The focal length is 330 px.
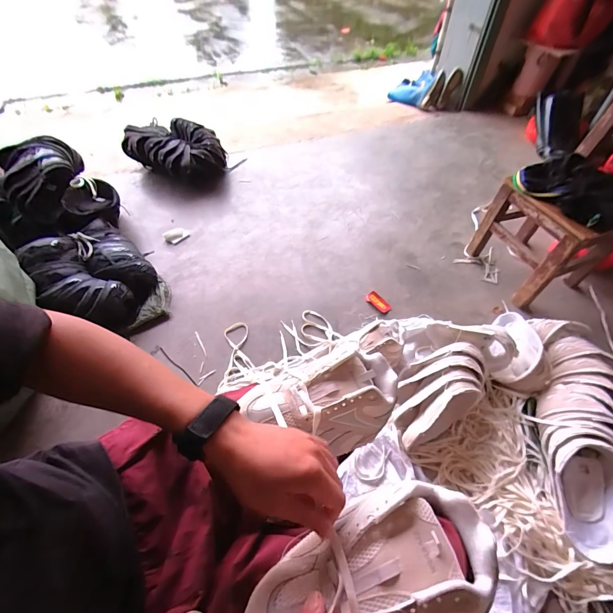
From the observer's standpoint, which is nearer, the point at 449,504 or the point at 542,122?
the point at 449,504

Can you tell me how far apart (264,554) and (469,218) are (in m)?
1.43

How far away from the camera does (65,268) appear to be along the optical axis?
3.161 ft

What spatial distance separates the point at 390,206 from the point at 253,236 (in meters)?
0.60

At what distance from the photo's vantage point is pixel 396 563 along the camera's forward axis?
295mm

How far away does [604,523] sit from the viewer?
0.71 meters

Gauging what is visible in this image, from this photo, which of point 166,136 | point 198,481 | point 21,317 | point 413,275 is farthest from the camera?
point 166,136

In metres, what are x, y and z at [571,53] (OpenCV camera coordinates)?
(1.204, -1.150, 1.484)

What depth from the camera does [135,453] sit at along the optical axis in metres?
0.40

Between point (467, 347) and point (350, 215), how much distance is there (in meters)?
0.75

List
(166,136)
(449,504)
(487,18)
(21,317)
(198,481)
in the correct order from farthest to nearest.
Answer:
(487,18)
(166,136)
(198,481)
(449,504)
(21,317)

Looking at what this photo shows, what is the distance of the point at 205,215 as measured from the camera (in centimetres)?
133.3

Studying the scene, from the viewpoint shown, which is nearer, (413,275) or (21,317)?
(21,317)

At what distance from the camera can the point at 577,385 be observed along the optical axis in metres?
0.83

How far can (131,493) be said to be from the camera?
38.2 cm

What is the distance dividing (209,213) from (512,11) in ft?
5.58

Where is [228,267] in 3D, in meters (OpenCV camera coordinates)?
(-0.282, -0.139, 1.179)

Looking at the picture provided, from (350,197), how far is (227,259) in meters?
0.60

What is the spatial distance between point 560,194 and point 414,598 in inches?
41.36

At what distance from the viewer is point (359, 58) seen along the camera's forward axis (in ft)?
7.15

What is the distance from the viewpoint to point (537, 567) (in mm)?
690

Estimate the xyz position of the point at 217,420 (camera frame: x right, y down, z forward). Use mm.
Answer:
(-84, 108, 310)

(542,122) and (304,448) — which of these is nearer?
(304,448)
